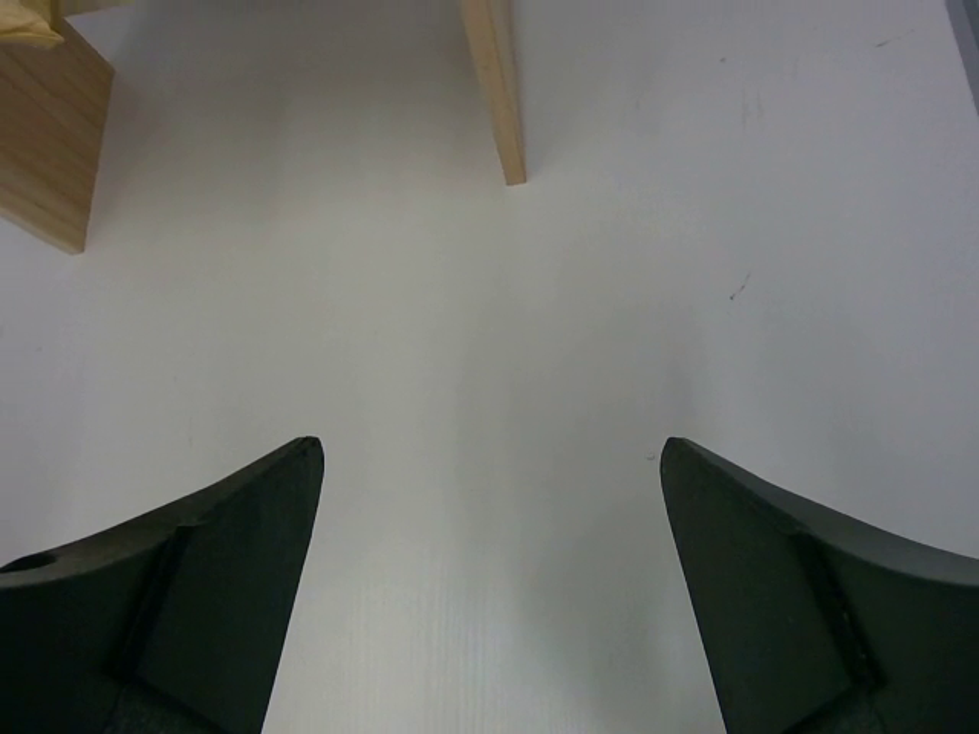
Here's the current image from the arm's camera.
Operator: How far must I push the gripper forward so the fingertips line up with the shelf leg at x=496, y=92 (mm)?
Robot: 285 millimetres
